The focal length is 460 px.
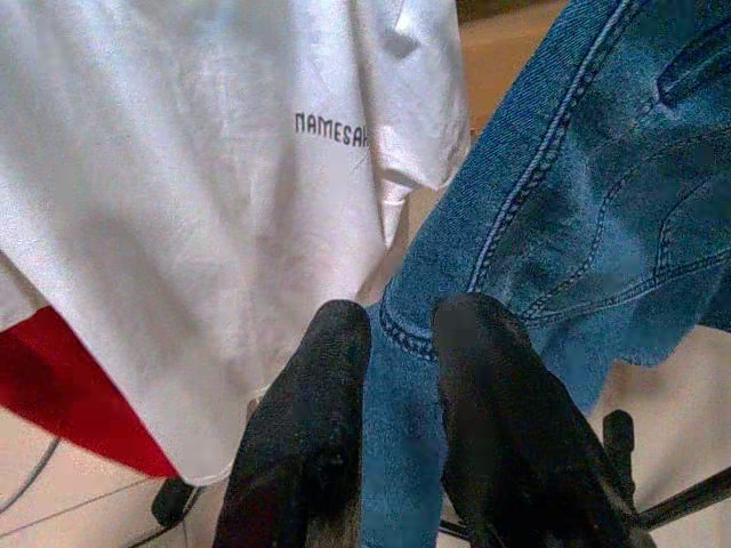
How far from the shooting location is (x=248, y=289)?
45.2cm

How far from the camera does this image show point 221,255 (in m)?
0.407

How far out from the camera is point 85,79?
0.284 metres

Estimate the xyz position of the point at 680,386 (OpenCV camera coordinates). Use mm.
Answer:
(561, 214, 813)

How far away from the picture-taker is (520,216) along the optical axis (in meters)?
0.114

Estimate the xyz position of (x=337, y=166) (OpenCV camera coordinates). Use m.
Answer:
(-0.024, -0.090, 0.413)

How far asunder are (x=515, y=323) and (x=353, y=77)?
32.6 cm

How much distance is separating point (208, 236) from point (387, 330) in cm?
29.5

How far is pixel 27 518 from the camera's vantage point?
0.704 meters

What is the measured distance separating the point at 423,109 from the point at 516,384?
1.236 ft

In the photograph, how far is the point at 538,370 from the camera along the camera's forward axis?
71 mm

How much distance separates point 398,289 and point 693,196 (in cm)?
10.5

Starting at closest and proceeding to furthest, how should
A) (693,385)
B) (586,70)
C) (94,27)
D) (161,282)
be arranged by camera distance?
(586,70)
(94,27)
(161,282)
(693,385)

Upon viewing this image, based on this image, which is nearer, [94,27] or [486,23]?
[94,27]

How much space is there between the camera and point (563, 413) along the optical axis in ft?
0.211

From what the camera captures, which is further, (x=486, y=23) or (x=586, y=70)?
(x=486, y=23)

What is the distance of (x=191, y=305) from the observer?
41.3cm

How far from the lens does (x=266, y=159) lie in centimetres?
39.3

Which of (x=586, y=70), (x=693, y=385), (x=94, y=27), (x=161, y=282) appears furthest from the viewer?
(x=693, y=385)

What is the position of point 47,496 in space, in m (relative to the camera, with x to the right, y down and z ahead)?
(-0.496, 0.360, 0.719)

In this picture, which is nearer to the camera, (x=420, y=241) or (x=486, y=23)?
(x=420, y=241)

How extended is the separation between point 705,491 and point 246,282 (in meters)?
0.486

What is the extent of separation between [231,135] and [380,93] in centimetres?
13.3
